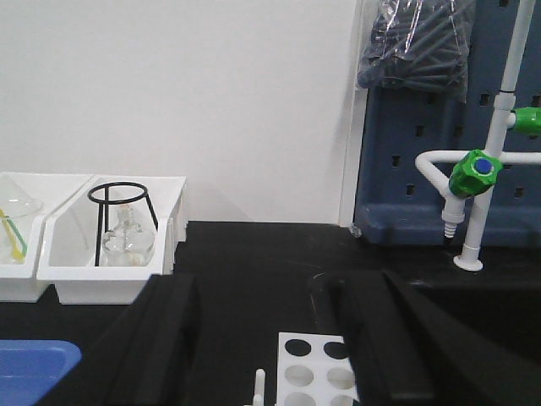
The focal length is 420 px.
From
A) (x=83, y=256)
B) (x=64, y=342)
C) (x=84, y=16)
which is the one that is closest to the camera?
(x=64, y=342)

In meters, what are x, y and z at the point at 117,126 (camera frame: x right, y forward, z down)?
(-0.273, 0.750, -0.120)

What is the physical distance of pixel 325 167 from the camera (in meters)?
0.782

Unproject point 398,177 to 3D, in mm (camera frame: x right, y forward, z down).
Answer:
(229, 760, -30)

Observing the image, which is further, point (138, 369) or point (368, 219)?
point (368, 219)

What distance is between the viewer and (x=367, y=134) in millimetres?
735

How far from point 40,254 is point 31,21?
0.397 meters

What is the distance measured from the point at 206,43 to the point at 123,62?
14.4 cm

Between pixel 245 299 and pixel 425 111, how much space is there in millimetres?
435

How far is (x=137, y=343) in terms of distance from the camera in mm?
84

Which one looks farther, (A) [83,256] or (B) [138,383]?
(A) [83,256]

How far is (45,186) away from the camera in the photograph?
72.3 centimetres

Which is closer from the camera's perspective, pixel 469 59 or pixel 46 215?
pixel 46 215

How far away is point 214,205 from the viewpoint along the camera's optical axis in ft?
2.643

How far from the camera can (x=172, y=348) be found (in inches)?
3.31

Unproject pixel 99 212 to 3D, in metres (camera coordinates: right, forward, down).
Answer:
(-0.233, 0.571, 0.026)

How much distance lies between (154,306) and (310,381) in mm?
273

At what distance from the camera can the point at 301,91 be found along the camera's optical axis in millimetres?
733

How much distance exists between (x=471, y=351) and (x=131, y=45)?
73.4 centimetres

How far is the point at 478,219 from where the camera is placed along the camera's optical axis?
65.0 centimetres

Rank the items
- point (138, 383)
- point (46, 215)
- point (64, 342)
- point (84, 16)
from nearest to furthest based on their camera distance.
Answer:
point (138, 383) → point (64, 342) → point (46, 215) → point (84, 16)

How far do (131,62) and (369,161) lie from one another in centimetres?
44.5

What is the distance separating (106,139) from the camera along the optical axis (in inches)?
29.85
